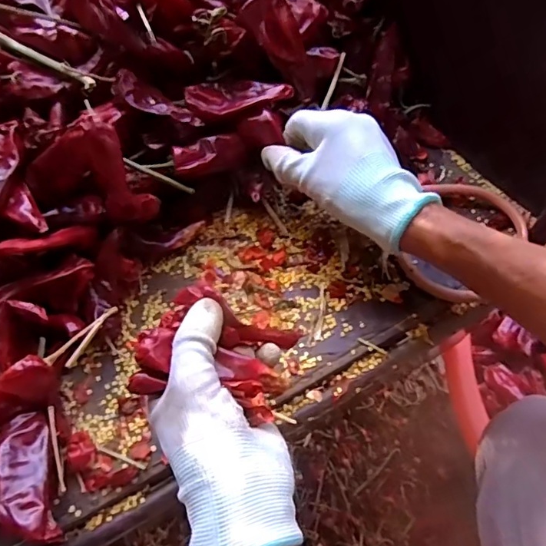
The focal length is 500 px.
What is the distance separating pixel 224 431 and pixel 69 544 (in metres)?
0.156

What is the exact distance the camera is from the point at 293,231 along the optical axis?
0.445 m

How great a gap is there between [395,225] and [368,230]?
0.023m

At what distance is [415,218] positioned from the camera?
0.336 metres

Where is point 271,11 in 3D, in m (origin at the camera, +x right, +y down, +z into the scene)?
(-0.001, -0.214, 0.412)

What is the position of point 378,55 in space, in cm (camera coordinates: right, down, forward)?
(10.3, -21.1, 48.9)

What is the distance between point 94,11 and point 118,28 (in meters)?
0.023

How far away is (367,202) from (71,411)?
0.845 ft

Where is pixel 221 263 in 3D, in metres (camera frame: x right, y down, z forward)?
(-0.044, -0.008, 0.428)

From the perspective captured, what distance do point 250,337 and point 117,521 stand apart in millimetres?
155

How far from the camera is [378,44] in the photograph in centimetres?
48.7

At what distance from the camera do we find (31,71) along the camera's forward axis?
393 millimetres

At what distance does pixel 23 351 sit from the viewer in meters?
0.343

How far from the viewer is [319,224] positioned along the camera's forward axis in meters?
0.446

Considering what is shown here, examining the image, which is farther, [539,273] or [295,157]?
[295,157]

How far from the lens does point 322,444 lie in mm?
700

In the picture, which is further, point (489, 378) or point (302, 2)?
point (489, 378)

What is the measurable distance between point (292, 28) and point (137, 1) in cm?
12.6

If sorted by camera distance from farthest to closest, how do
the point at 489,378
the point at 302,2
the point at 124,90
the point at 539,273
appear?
1. the point at 489,378
2. the point at 302,2
3. the point at 124,90
4. the point at 539,273

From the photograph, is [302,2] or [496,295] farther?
[302,2]

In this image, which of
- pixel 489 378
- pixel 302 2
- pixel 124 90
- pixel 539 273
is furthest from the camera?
pixel 489 378

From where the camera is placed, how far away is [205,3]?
449mm

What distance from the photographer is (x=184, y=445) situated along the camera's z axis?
0.257 meters
